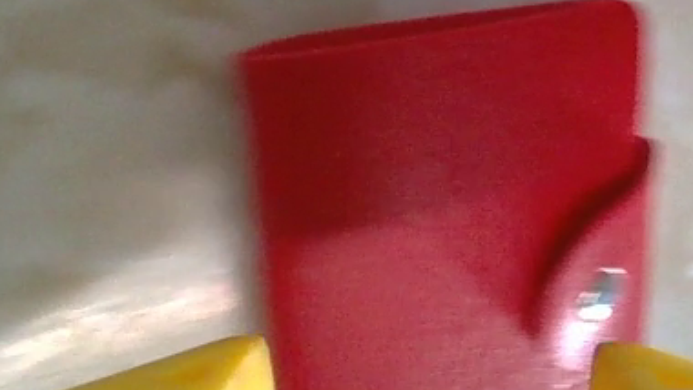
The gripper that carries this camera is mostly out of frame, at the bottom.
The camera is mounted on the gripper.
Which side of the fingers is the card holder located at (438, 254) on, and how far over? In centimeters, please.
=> Right by 0.1 cm
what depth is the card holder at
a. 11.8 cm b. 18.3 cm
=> a. 11.8 cm
